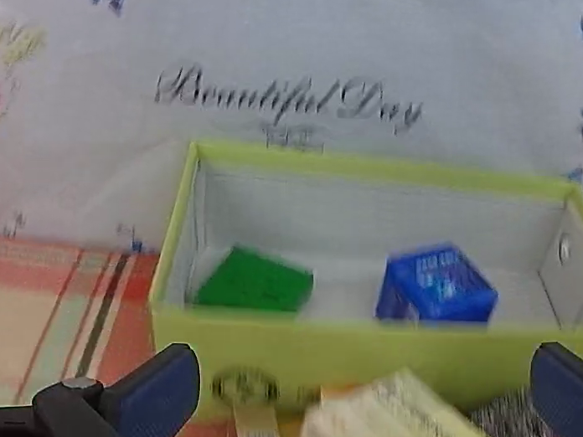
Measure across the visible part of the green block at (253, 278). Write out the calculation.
True size ≈ 6.7 cm
Opposite edges: (210, 276), (312, 283)
Size in pixels = √((312 − 210)² + (283 − 276)²) = 102 px
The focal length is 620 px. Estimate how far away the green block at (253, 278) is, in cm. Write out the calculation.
Distance from the camera = focal length × true size ÷ size in pixels = 620 × 6.7 ÷ 102 = 40.7 cm
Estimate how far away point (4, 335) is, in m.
0.336
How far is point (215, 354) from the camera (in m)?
0.289
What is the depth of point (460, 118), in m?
0.409
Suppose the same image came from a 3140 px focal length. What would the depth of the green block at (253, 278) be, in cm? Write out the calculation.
Distance from the camera = focal length × true size ÷ size in pixels = 3140 × 6.7 ÷ 102 = 206.3 cm
